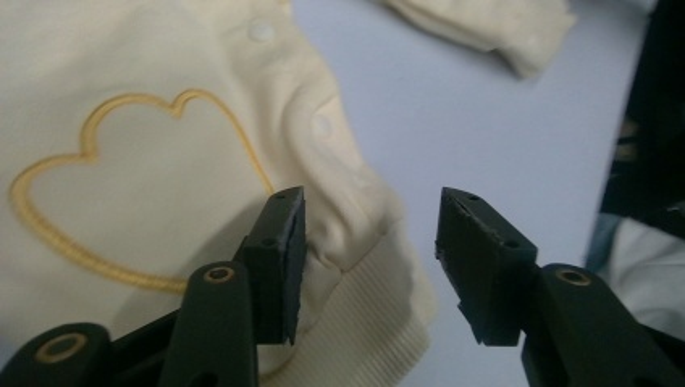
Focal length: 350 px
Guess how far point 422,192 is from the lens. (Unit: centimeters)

Approx. 15.0 cm

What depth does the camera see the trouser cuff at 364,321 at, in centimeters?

Approx. 8.6 cm

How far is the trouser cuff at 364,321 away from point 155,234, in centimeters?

Approx. 6.7 cm

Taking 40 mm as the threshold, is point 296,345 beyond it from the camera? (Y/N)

Y

